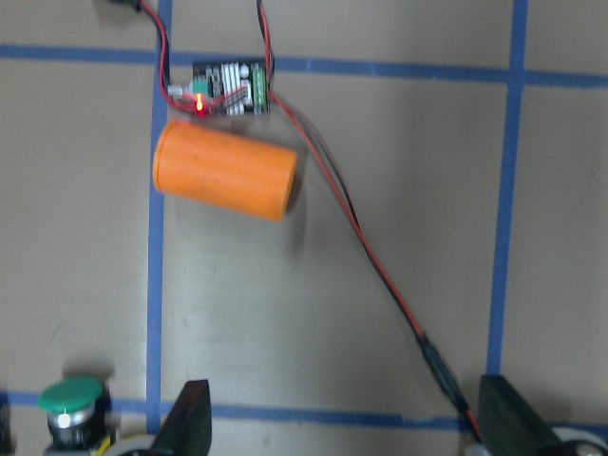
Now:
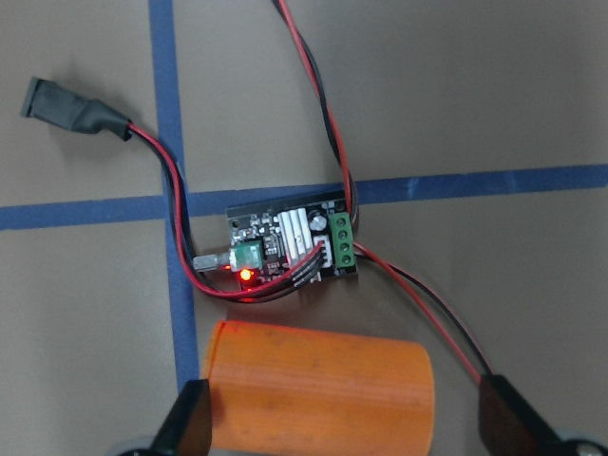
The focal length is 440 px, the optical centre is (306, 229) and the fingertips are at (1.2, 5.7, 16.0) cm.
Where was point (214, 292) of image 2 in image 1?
[177, 105]
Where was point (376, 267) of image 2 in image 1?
[280, 111]
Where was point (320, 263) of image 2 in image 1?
[243, 98]
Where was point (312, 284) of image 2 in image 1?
[240, 118]
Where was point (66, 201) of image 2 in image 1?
[97, 47]
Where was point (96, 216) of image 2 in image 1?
[114, 57]
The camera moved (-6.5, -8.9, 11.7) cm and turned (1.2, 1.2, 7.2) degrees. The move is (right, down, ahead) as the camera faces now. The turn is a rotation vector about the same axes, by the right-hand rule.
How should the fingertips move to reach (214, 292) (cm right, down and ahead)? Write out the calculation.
Same point in image 1: (177, 105)
Lens distortion: small
Corrected for the turn = (177, 105) rotated by (-1.2, -1.2, -7.2) degrees = (154, 132)
Shift in y = 132 - 292 = -160 px
Pixels from centre = 132 - 229 = -97 px
Depth = (focal length * move down - pixels from centre * move ahead) / shift = (440 * (-8.9) - (-97) * 11.7) / (-160) = (-3916 - (-1134.9)) / (-160) = -2781.1 / (-160) = 17.4 cm
Right of the camera = (x - centre x) * depth / focal length = (214 - 306) * 17.4 / 440 = -3.6 cm
Down from the camera = (y - centre y) * depth / focal length = (292 - 229) * 17.4 / 440 = 2.5 cm
Offset = (right, down, depth) - fingertips = (-3.6, 2.5, 17.4) - (1.2, 5.7, 16.0) = (-4.8, -3.2, 1.4) cm
Would the fingertips close on that exact spot? no
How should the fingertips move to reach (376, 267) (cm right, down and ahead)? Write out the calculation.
Same point in image 1: (280, 111)
Lens distortion: small
Corrected for the turn = (280, 111) rotated by (-1.2, -1.2, -7.2) degrees = (257, 125)
Shift in y = 125 - 267 = -142 px
Pixels from centre = 125 - 229 = -104 px
Depth = (focal length * move down - pixels from centre * move ahead) / shift = (440 * (-8.9) - (-104) * 11.7) / (-142) = (-3916 - (-1216.8)) / (-142) = -2699.2 / (-142) = 19.0 cm
Right of the camera = (x - centre x) * depth / focal length = (376 - 306) * 19.0 / 440 = 3.0 cm
Down from the camera = (y - centre y) * depth / focal length = (267 - 229) * 19.0 / 440 = 1.6 cm
Offset = (right, down, depth) - fingertips = (3.0, 1.6, 19.0) - (1.2, 5.7, 16.0) = (1.8, -4.1, 3.0) cm
Would the fingertips close on that exact spot? no
